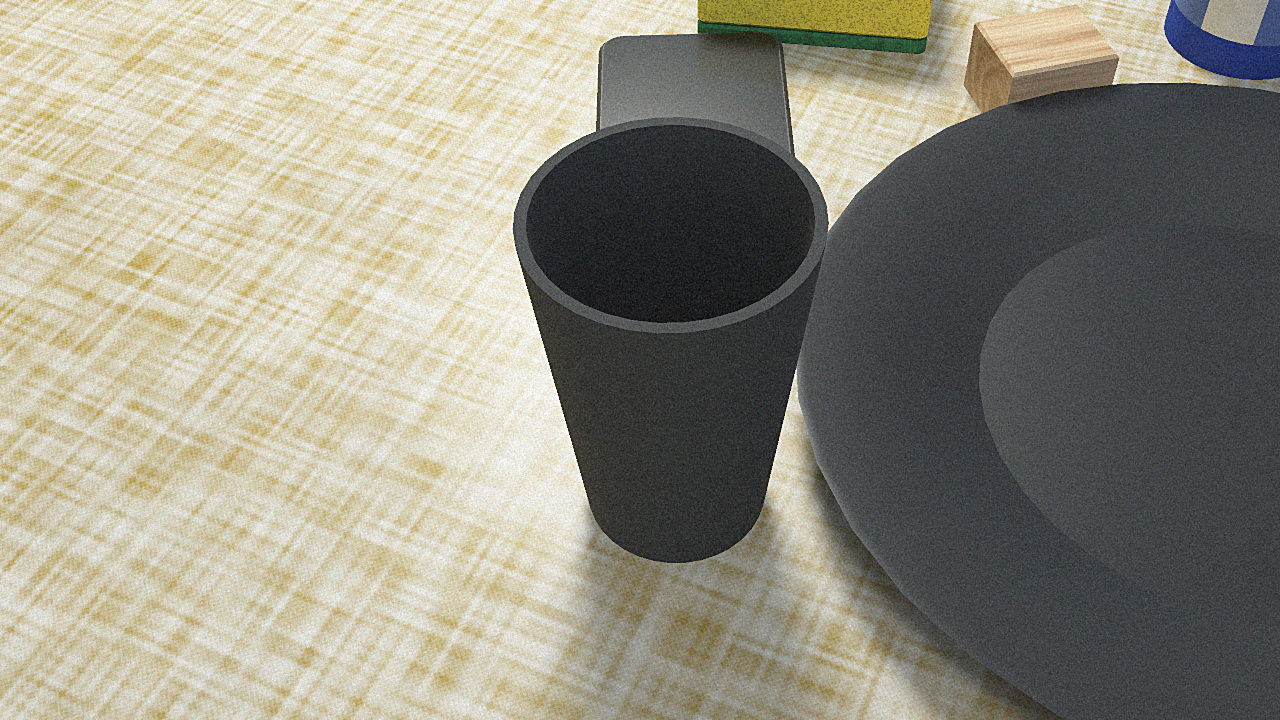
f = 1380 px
### Which of the two, the cup at (672, 258) or the block at (1036, 57), is further from the camera?
Ranking the cup at (672, 258) and the block at (1036, 57) by depth, the farther comes out as the block.

### I need to know: is the point at (853, 333) over 52 cm from the camera? Write 1 for yes and 0 for no.
0

### Is distance camera to the point at (373, 391) smaller than 23 cm? Write 1 for yes and 0 for no.
0

### Range to the point at (1234, 422)?
Along the camera's viewing axis, the point at (1234, 422) is 39.7 cm out.

